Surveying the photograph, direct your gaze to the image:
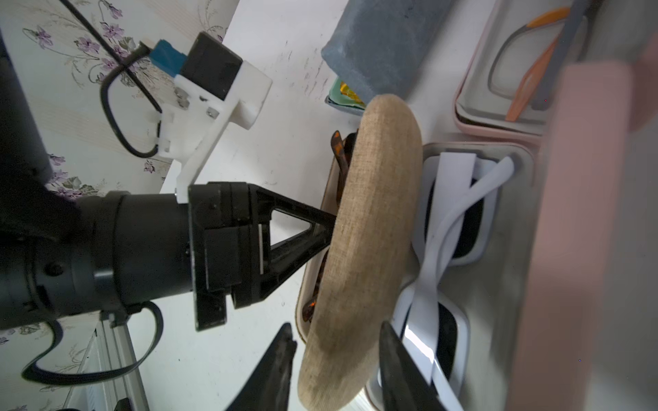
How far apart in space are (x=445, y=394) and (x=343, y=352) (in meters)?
0.062

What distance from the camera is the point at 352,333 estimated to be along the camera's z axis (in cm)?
10.4

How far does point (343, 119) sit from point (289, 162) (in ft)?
0.236

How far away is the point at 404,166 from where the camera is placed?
116 millimetres

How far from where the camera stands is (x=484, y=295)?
131 millimetres

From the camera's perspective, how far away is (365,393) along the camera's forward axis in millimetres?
157

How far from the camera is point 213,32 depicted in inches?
17.66

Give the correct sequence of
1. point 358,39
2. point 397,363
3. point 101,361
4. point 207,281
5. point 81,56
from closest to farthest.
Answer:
point 397,363
point 207,281
point 358,39
point 81,56
point 101,361

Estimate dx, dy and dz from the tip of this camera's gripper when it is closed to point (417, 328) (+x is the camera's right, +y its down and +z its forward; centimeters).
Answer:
(4.8, 1.3, 3.1)

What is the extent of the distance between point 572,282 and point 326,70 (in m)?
0.250

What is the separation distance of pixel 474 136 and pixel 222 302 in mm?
181

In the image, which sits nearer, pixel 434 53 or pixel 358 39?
pixel 358 39

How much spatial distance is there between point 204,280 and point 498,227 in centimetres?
16.5

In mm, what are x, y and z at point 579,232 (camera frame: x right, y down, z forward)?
(68, 7, 62)

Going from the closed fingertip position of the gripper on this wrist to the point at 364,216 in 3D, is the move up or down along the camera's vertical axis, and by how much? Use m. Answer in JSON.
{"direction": "up", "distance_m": 0.046}

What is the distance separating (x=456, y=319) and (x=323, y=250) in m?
0.097

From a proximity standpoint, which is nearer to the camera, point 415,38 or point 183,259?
point 183,259

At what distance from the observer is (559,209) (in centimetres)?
6.4

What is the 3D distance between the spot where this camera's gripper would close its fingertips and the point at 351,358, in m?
0.020

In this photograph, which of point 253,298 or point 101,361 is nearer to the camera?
point 253,298

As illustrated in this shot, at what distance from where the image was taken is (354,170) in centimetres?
11.4

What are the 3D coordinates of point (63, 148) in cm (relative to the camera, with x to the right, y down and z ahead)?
(-42.7, -8.3, 37.0)

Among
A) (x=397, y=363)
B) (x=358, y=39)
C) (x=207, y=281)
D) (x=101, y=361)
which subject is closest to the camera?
(x=397, y=363)

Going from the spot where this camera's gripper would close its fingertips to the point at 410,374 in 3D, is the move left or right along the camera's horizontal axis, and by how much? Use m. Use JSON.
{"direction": "right", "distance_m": 0.023}

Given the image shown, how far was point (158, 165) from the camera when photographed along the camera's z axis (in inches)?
18.23

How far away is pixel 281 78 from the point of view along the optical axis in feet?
0.951

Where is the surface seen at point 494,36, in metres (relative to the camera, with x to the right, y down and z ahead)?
(0.115, -0.109, 0.159)
